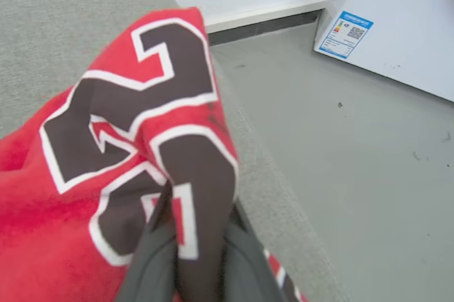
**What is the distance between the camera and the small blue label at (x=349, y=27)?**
I'd estimate 71.2cm.

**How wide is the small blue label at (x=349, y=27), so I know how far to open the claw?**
7.6cm or so.

